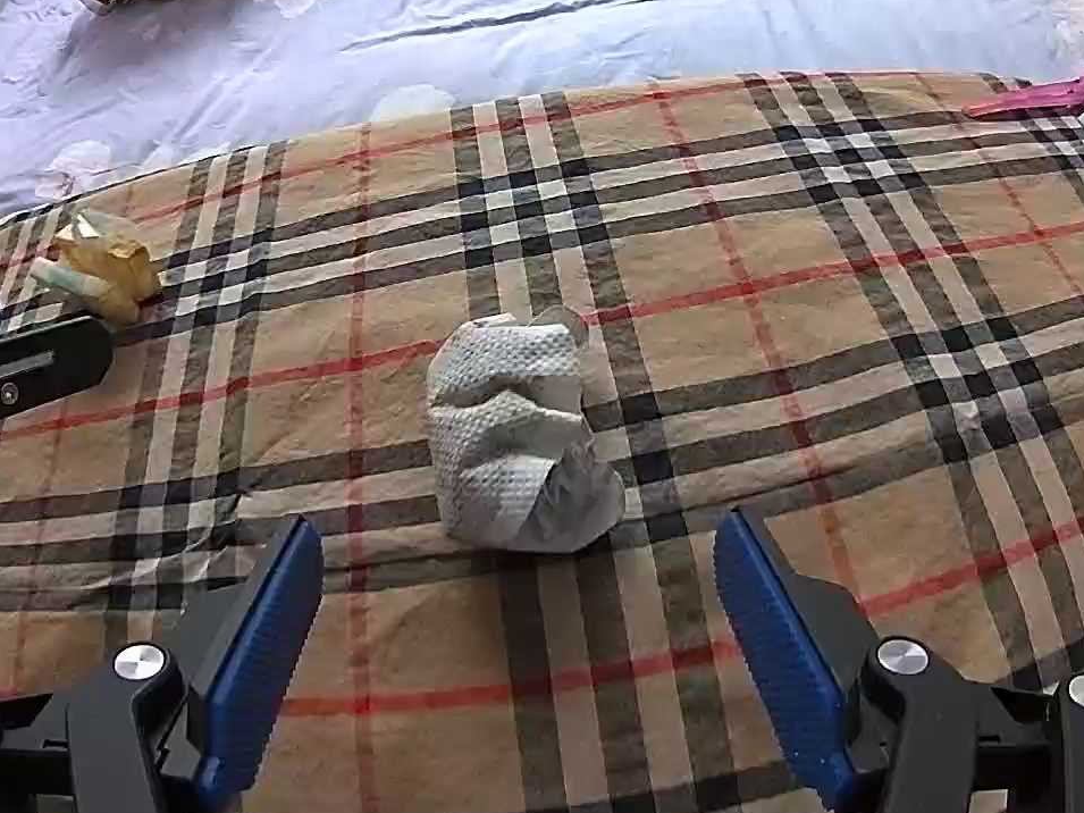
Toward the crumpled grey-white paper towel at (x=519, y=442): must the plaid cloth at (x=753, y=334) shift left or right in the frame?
Left.
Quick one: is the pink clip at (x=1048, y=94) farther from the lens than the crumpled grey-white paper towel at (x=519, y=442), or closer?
Farther.
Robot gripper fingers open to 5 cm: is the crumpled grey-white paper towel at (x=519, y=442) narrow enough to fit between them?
Yes.
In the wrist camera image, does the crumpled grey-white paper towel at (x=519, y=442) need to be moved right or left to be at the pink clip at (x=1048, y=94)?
Right.
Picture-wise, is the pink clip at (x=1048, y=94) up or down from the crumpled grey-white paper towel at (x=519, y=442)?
Up.
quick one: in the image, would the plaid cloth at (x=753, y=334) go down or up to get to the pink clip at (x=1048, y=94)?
Up.
